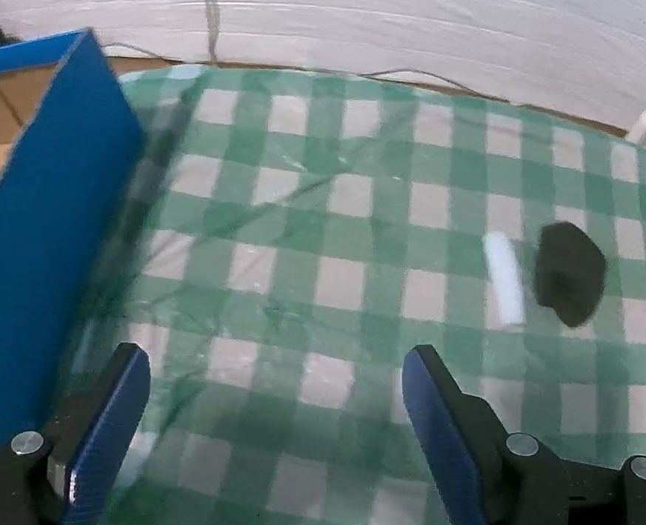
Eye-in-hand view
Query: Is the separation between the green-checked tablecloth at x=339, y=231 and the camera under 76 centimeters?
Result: yep
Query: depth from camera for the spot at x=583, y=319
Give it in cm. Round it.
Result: roughly 27 centimeters
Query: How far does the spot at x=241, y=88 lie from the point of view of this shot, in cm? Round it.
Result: roughly 35 centimeters
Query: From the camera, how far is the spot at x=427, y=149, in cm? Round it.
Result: roughly 34 centimeters
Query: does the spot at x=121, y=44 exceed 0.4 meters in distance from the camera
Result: yep
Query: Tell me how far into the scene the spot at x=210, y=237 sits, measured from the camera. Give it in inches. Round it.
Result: roughly 12 inches
